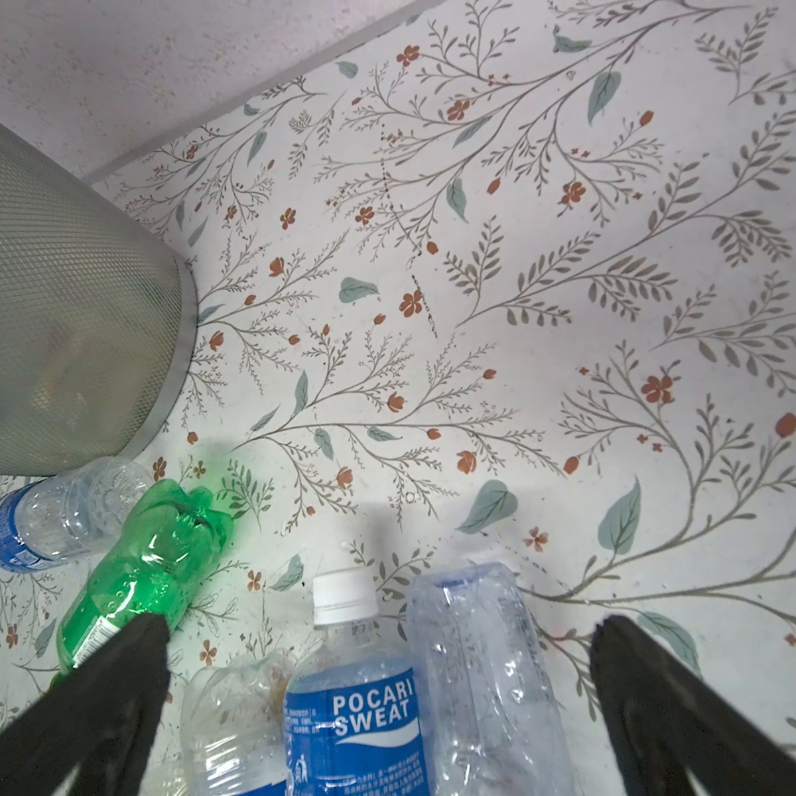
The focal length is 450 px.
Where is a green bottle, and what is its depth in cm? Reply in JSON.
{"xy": [164, 554], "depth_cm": 27.6}
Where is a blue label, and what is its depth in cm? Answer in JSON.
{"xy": [355, 744], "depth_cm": 17.6}
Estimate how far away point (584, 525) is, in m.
0.211
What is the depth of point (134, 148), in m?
0.541
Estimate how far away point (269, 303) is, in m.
0.346
